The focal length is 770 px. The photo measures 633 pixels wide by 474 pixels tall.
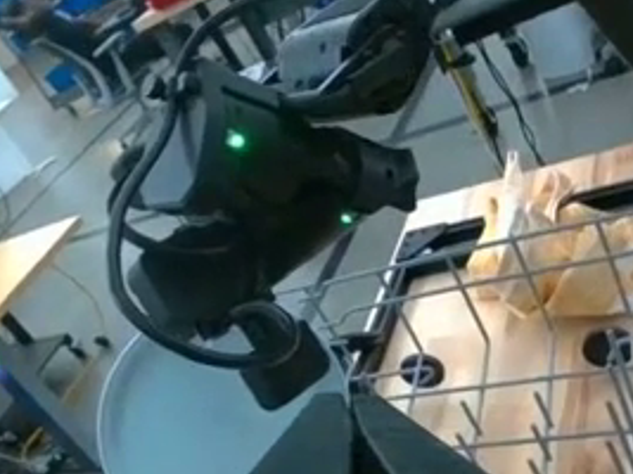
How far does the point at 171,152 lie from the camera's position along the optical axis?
38.9 cm

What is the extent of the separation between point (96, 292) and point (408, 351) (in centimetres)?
299.7

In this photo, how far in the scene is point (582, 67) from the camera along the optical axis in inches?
118.48

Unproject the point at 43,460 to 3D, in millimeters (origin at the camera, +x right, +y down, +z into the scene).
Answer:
(-972, 797, 2636)

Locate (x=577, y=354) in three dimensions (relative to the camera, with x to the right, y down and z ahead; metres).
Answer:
(0.243, 0.111, 0.724)

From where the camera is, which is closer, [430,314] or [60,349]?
[430,314]

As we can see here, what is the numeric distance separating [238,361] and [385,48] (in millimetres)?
191

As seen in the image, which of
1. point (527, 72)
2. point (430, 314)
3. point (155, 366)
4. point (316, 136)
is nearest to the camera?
point (316, 136)

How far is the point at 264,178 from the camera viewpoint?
1.256 ft

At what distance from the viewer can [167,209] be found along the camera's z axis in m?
0.39

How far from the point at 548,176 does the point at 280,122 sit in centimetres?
60.5

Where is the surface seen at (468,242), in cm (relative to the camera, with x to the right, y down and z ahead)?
(18.6, 0.9, 96.2)

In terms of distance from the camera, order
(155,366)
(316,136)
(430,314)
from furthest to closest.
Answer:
(430,314) > (155,366) > (316,136)

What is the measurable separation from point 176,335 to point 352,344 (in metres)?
0.48

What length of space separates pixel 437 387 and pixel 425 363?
0.03 metres

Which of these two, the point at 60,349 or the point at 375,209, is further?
the point at 60,349

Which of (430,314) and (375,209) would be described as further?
(430,314)

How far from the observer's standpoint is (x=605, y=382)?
0.69 metres

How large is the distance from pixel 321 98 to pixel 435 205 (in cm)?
70.1

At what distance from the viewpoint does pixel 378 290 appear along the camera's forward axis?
0.98 metres

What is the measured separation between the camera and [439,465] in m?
0.08

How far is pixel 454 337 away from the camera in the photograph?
83.1cm

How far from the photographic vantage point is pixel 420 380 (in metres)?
0.80
